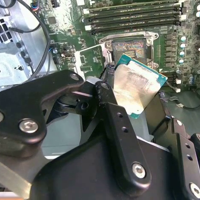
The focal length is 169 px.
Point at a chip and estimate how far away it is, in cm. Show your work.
Location: (136, 86)
Opposite edges: (114, 77), (152, 98)
Span in pixels = √((152 − 114)² + (98 − 77)²) = 43 px
Physical span ≈ 3.8 cm
Distance from the camera = focal length × physical span / span in pixels = 169 × 3.8 / 43 = 14.9 cm
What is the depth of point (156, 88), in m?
0.144
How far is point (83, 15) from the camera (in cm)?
26.8
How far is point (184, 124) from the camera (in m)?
0.281
